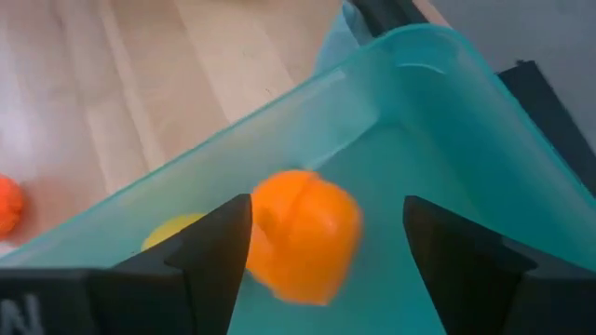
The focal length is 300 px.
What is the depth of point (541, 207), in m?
0.101
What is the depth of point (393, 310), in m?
0.142
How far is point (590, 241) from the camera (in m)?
0.090
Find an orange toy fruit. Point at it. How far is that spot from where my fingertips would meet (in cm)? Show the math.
Where the fingertips would meet: at (326, 216), depth ≈ 10.9 cm
Orange toy fruit: at (307, 218), depth ≈ 11.9 cm
Ahead = object depth - fingertip depth = 11.9 - 10.9 = 1.0 cm
Right of the fingertips ≈ -0.6 cm
Down from the fingertips ≈ 0.2 cm
Straight-line distance = √(ahead² + right² + down²) = √(1.0² + (-0.6)² + 0.2²) = 1.2 cm
